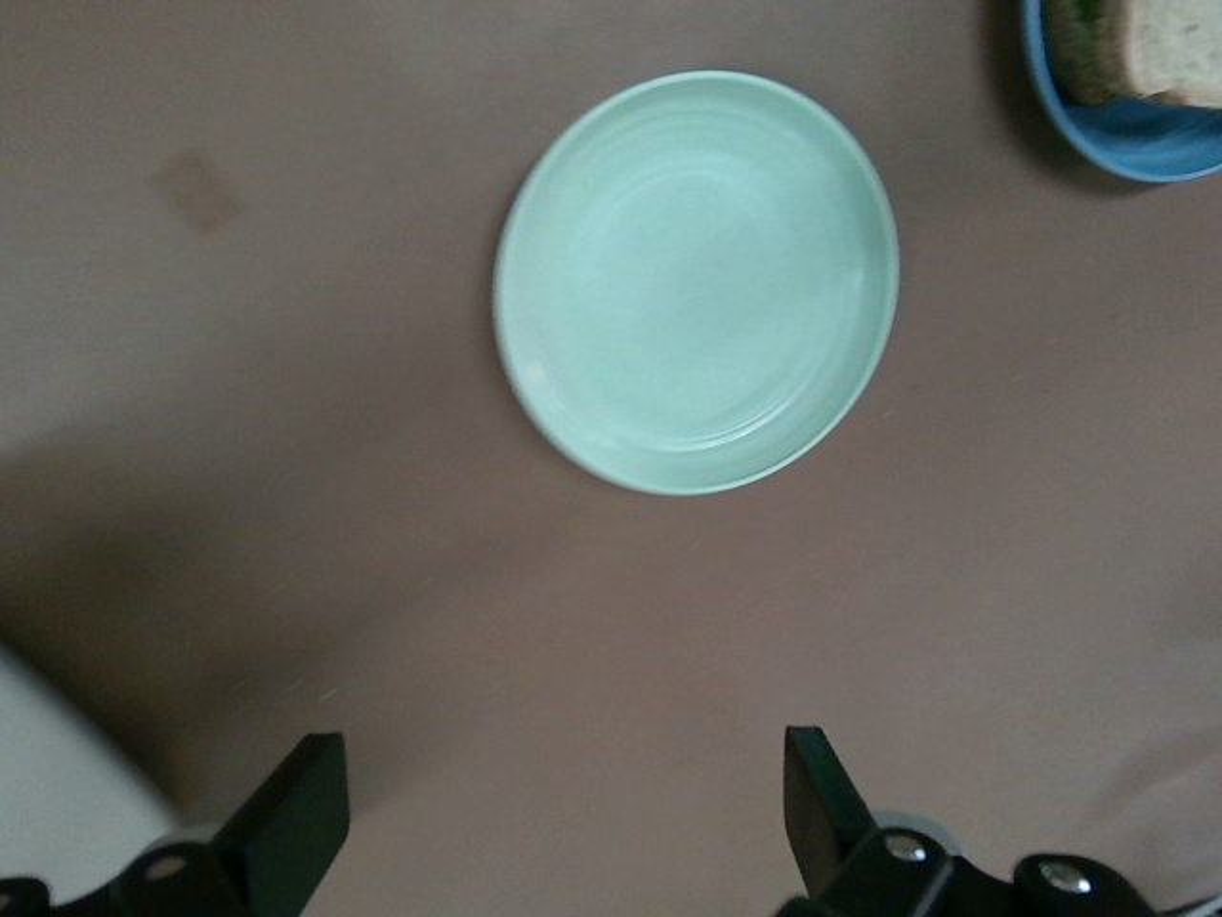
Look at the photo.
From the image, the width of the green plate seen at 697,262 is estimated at 205 mm.
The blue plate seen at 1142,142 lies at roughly 388 mm from the camera.
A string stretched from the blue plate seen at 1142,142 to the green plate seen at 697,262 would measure 248 mm.
